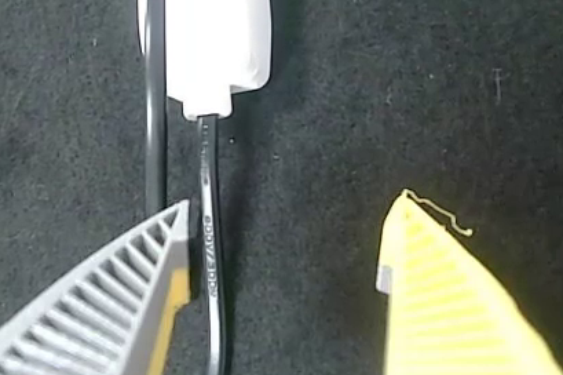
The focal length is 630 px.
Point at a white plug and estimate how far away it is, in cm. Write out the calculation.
Position in the image: (218, 6)
Opposite edges: (165, 2), (268, 1)
Apparent span = √((268 − 165)² + (2 − 1)²) = 103 px
Actual span ≈ 2.6 cm
Depth = focal length × actual span ÷ apparent span = 630 × 2.6 ÷ 103 = 15.9 cm
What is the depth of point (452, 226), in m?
0.139
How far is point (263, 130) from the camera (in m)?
0.159
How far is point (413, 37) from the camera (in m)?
0.150
